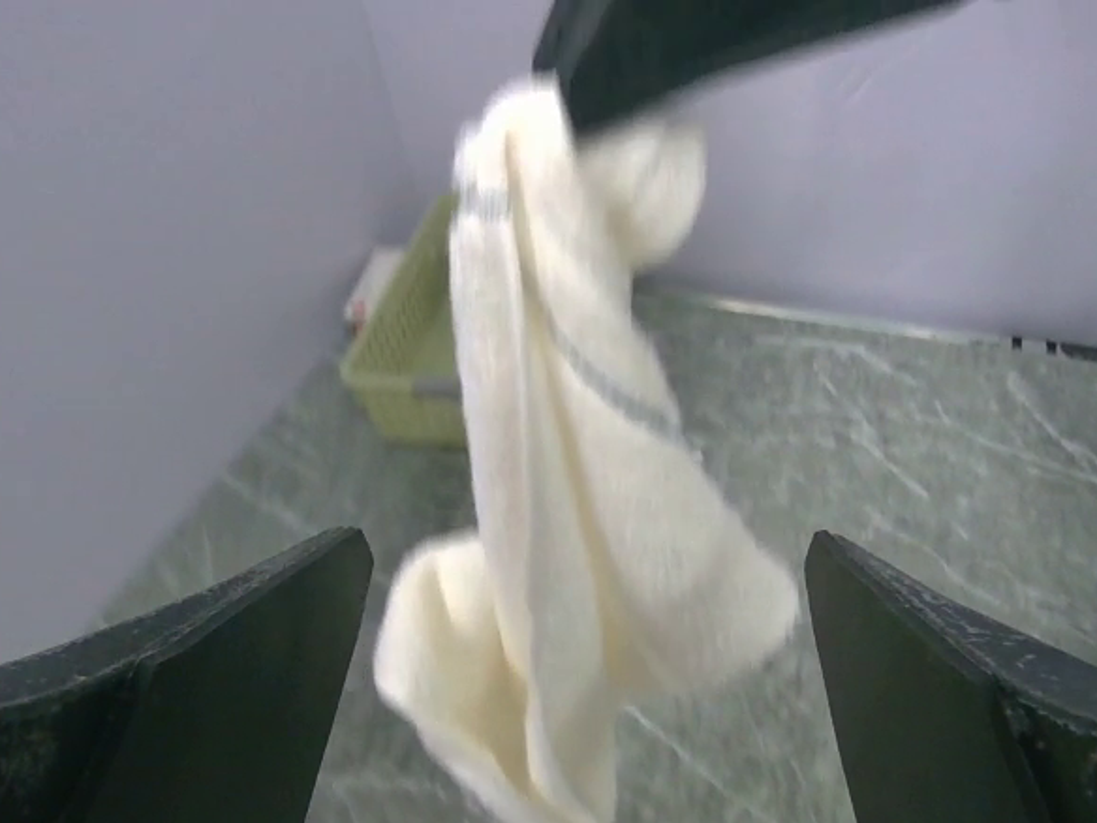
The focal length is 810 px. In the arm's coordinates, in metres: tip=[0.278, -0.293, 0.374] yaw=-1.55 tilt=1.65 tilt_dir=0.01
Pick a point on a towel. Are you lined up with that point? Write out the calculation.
Towel: pixel (609, 600)
Where the gripper would land if lowered vertically: (610, 681)
Offset right in the image ≈ 0.001 m
Offset up in the image ≈ 0.010 m
Image right, in the arm's axes = (cos(yaw), sin(yaw)) = (cos(-1.55), sin(-1.55)) = (0.021, -1.000)
Image up, in the arm's axes = (-sin(yaw), cos(yaw)) = (1.000, 0.021)
Move = offset right * image right + offset up * image up = 0.001 * (0.021, -1.000) + 0.010 * (1.000, 0.021) = (0.010, -0.001) m
Target = tip + move = (0.278, -0.293) + (0.010, -0.001) = (0.288, -0.294) m
Length of the move = sqrt(0.010^2 + (-0.001)^2) = 0.010 m
Lined up (within 0.02 m)? 0.010 < 0.02, so yes
